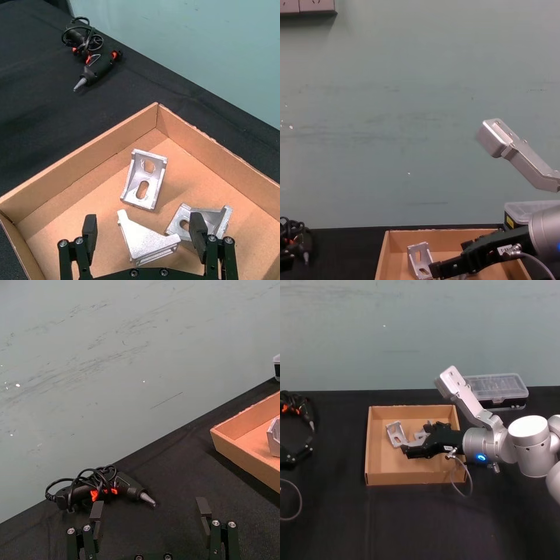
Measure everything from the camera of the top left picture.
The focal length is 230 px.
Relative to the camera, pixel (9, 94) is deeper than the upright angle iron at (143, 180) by 9.5 centimetres.
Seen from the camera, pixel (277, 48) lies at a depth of 49.9 centimetres.
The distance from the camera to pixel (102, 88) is 35.8 centimetres.
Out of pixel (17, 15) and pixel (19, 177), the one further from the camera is pixel (17, 15).
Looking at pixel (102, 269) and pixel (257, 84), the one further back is pixel (257, 84).
